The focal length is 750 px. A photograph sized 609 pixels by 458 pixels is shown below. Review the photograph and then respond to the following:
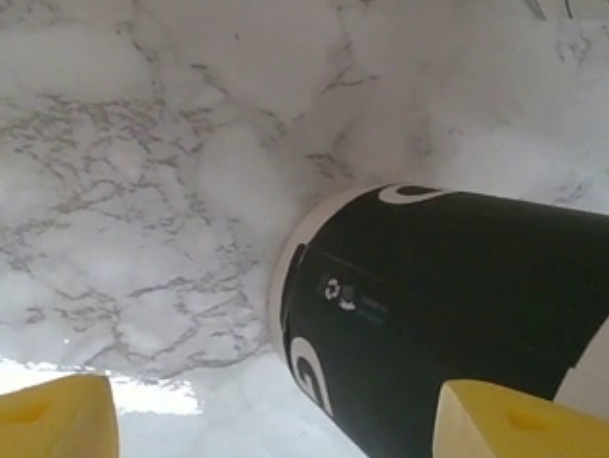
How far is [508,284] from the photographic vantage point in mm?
143

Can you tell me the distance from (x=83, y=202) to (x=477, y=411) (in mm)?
107

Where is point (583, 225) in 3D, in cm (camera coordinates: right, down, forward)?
(5.6, -0.1, 15.3)

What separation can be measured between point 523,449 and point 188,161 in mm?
117

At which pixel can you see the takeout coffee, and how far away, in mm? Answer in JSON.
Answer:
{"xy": [504, 320], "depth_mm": 138}

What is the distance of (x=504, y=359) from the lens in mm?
134

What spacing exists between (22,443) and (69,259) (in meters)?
0.095

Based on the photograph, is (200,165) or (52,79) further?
(200,165)

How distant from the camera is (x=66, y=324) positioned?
0.549ft

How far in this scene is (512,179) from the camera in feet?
0.795

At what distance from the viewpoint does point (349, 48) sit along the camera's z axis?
192mm

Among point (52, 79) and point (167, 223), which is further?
point (167, 223)

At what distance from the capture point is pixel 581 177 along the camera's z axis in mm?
263

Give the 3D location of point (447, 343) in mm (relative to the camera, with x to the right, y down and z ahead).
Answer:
(27, 22, 146)

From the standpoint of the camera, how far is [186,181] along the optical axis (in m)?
0.175

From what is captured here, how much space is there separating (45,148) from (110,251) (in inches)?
1.12

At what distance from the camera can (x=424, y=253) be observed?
0.535ft

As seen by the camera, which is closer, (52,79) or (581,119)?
(52,79)
